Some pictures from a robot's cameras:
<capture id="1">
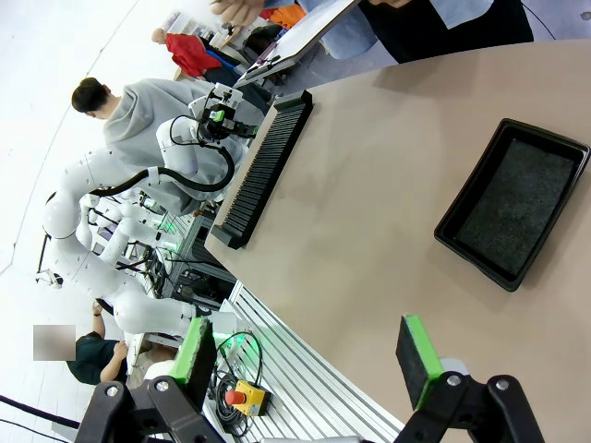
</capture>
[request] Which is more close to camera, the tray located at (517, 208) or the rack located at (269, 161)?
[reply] tray
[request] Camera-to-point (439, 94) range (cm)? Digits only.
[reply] 51.2
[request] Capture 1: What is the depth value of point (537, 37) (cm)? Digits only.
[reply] 121.2
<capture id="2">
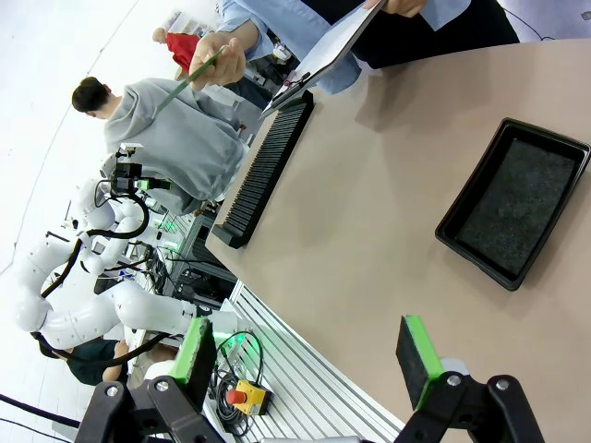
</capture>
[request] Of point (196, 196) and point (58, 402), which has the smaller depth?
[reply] point (196, 196)
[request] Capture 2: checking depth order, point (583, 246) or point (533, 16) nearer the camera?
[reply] point (583, 246)
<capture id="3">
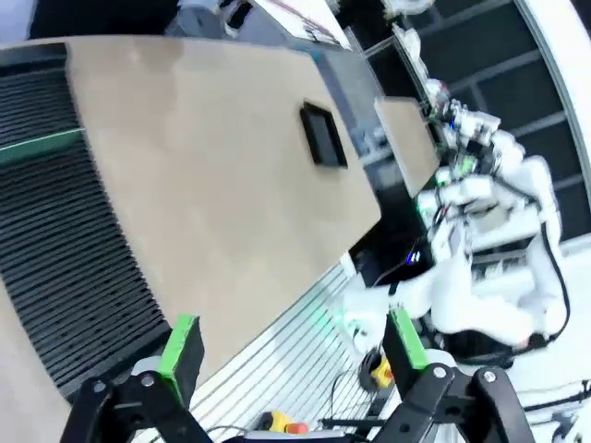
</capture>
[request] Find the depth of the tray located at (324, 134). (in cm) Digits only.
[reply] 92.2
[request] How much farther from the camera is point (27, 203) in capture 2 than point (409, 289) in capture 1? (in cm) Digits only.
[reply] 322.3
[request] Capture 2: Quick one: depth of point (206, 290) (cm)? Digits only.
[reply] 255.4
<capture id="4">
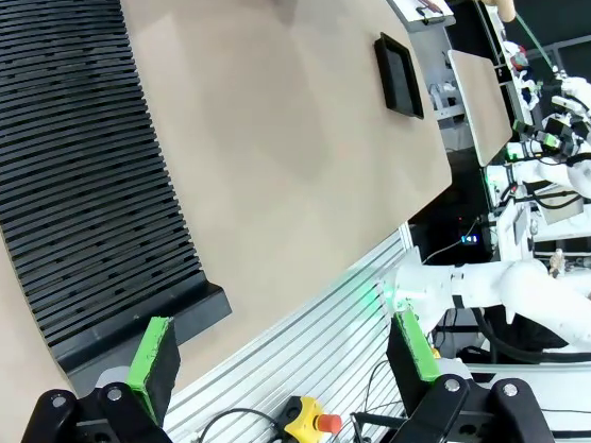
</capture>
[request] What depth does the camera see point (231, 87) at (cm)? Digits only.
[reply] 48.3
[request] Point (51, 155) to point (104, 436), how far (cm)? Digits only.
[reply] 28.4
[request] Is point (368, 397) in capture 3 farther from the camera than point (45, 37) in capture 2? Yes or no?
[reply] no
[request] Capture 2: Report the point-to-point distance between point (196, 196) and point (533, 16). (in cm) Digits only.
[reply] 217.3
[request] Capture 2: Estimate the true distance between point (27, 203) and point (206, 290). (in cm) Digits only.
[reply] 342.7
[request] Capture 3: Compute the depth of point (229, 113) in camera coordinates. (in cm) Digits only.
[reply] 66.1
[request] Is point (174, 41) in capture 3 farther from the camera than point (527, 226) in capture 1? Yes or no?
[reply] yes
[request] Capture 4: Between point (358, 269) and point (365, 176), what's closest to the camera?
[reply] point (365, 176)
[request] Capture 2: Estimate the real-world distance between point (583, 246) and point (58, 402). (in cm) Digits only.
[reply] 416.6
